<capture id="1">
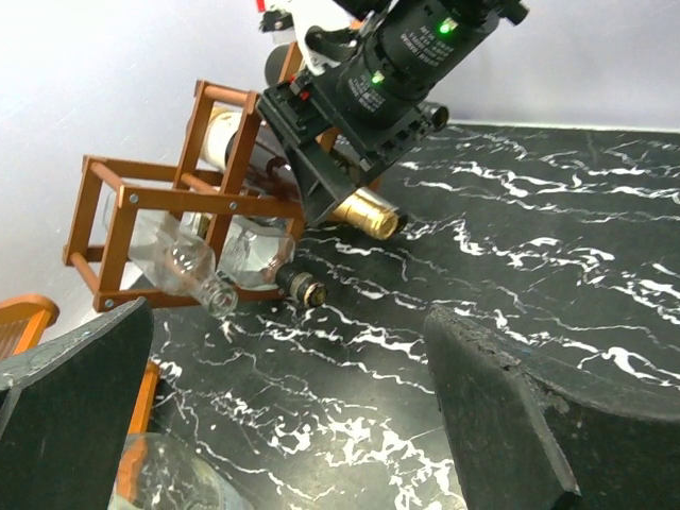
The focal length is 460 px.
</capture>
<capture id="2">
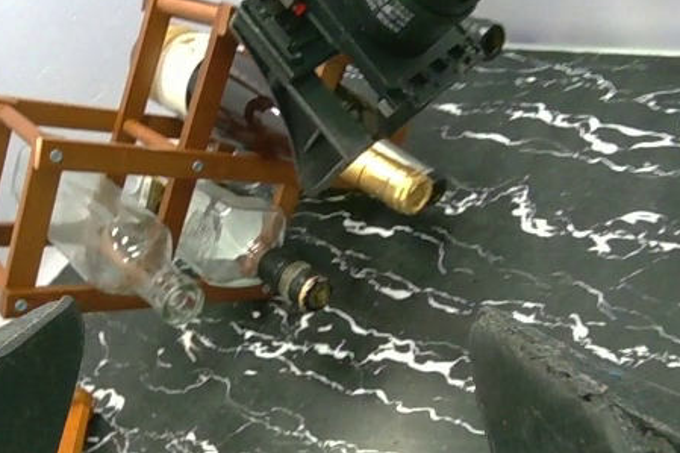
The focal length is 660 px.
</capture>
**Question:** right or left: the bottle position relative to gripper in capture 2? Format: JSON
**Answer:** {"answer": "left"}

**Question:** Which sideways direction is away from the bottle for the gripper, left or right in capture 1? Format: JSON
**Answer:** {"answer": "right"}

